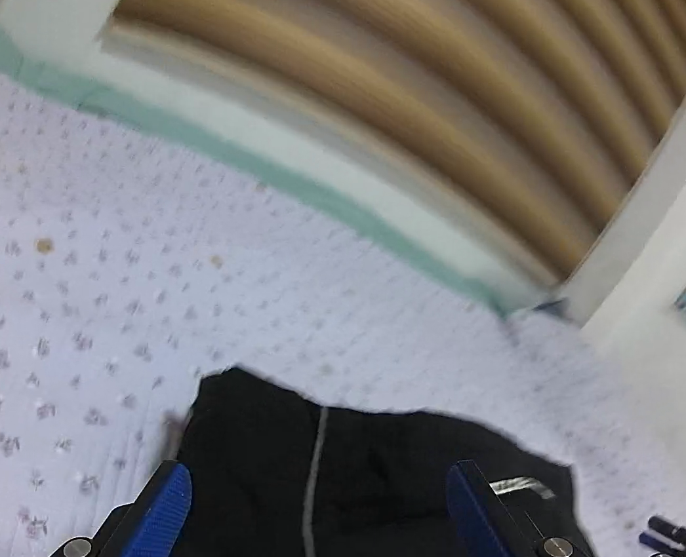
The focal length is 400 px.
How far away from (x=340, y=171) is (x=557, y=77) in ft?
2.050

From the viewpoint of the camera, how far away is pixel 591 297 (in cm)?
107.6

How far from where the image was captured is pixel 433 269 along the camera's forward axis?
1011 mm

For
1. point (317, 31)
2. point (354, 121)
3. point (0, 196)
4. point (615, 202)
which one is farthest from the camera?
point (615, 202)

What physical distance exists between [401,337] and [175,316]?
1.309 feet

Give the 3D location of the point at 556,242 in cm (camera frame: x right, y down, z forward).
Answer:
(62.7, -13.1, 107.8)

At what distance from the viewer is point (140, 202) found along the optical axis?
505mm

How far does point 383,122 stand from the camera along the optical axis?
84.1 centimetres

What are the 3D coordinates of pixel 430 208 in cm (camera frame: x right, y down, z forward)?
(21.9, -18.2, 99.8)

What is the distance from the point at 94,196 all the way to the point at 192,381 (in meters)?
0.313

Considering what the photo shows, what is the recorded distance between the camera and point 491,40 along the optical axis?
0.773m

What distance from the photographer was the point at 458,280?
1.063m

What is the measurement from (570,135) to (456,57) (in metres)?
0.388

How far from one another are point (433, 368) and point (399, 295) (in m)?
0.192

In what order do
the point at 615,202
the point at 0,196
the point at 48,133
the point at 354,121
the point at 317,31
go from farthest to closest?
1. the point at 615,202
2. the point at 354,121
3. the point at 317,31
4. the point at 48,133
5. the point at 0,196

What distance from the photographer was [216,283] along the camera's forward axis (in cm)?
47.4

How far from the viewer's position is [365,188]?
3.107 feet

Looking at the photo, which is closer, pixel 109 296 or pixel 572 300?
pixel 109 296

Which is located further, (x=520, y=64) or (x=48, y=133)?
(x=520, y=64)

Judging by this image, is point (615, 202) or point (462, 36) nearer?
point (462, 36)

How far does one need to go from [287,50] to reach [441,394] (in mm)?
710

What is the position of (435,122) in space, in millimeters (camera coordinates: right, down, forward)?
(209, -360, 858)

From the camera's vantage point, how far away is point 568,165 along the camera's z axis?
962 mm
